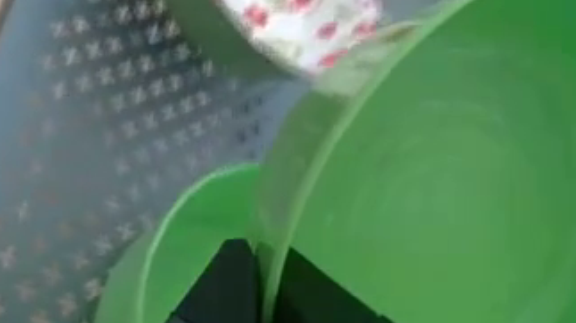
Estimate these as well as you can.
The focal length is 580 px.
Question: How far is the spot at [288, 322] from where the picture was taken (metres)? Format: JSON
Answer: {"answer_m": 0.078}

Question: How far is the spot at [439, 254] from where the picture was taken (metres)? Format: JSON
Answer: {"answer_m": 0.147}

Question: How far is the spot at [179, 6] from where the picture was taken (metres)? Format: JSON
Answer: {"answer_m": 0.215}

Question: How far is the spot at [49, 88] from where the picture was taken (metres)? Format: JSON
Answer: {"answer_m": 0.199}

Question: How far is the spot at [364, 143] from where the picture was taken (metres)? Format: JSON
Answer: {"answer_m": 0.128}

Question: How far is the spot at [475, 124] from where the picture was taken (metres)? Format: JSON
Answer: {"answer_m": 0.140}

